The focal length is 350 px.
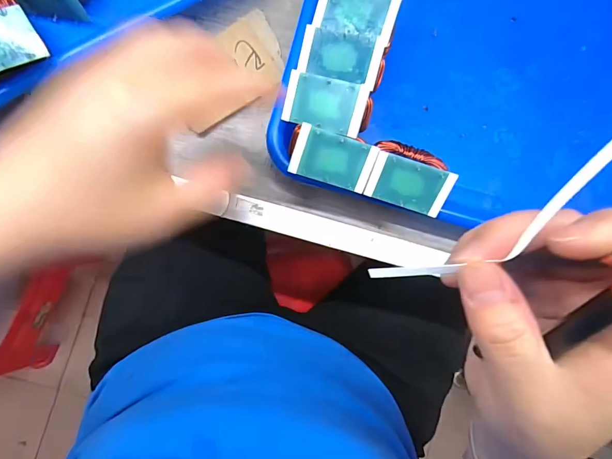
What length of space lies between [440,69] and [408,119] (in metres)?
0.048

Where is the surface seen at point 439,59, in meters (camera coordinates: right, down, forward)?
(0.103, -0.133, 0.278)

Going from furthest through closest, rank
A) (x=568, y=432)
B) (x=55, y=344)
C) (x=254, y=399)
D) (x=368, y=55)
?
(x=55, y=344) > (x=254, y=399) > (x=368, y=55) > (x=568, y=432)

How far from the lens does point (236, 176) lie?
261 mm

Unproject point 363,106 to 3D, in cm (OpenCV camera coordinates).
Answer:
(3.4, -7.3, 20.9)

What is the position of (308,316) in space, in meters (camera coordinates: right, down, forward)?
(0.002, 0.110, 0.447)

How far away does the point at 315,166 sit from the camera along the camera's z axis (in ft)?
0.710

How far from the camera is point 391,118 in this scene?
10.73 inches

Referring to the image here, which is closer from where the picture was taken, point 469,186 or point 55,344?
point 469,186

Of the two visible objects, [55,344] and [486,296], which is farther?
[55,344]

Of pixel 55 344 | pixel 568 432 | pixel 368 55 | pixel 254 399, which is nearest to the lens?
pixel 568 432

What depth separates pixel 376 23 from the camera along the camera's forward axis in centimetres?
21.8

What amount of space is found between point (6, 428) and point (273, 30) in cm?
69.9

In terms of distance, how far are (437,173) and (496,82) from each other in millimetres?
126

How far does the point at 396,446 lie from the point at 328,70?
0.290 m

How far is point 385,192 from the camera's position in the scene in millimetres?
225

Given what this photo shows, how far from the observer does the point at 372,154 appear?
8.46 inches

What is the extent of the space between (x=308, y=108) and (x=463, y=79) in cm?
14.4

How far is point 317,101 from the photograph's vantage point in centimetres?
21.6

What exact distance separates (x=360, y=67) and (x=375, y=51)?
1.2 centimetres

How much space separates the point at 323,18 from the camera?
8.75 inches

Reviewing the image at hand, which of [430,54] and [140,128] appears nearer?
[140,128]

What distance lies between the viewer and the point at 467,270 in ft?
0.447
